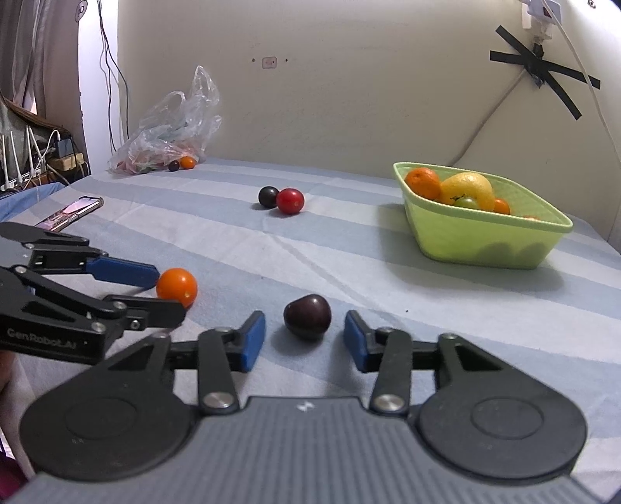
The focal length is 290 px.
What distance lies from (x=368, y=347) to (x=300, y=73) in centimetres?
52.6

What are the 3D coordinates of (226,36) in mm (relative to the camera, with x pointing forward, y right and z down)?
(485, -167, -462)

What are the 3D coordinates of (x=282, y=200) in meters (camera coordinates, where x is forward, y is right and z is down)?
(0.304, -0.022, -0.053)

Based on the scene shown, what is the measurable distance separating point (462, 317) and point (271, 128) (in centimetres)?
51.3

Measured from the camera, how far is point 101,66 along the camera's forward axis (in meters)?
0.583

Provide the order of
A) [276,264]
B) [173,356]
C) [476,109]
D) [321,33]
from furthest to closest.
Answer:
[321,33] → [476,109] → [276,264] → [173,356]

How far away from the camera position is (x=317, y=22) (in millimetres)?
409

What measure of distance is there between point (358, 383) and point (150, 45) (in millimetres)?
884

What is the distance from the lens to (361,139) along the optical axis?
490 millimetres

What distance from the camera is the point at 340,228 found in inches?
11.07

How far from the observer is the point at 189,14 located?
48.1 cm

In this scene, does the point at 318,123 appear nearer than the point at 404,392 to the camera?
No

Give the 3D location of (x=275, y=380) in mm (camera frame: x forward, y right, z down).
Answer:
(135, -14, 66)

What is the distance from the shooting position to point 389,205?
34.2 cm

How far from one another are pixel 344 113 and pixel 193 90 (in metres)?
0.340

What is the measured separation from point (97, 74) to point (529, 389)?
1038 mm

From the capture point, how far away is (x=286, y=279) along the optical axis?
0.209m

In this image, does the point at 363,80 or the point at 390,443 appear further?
the point at 363,80

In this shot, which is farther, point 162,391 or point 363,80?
point 363,80

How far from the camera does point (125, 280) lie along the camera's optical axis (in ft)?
0.573

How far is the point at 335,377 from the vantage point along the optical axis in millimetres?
136

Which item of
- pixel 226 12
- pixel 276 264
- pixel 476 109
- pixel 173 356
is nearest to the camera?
pixel 173 356

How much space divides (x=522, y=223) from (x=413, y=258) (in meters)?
0.097
